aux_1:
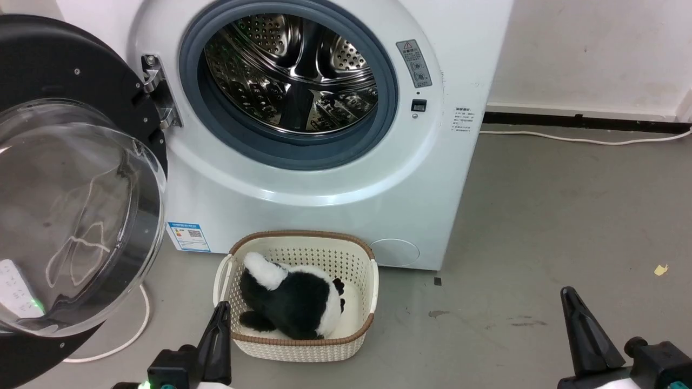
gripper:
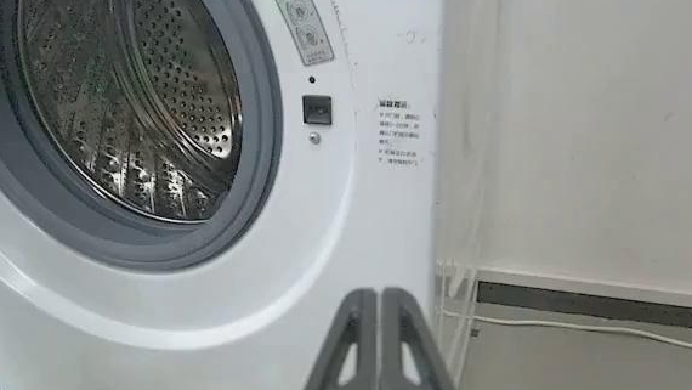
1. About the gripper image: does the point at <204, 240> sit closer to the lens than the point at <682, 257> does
yes
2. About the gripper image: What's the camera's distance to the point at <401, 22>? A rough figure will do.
Its depth is about 40 centimeters.
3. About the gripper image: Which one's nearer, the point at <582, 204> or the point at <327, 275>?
The nearer one is the point at <327, 275>.
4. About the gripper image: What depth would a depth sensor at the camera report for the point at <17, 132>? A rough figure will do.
62 centimeters.
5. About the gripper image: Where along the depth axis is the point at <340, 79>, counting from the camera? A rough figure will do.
I'd estimate 45 centimeters.
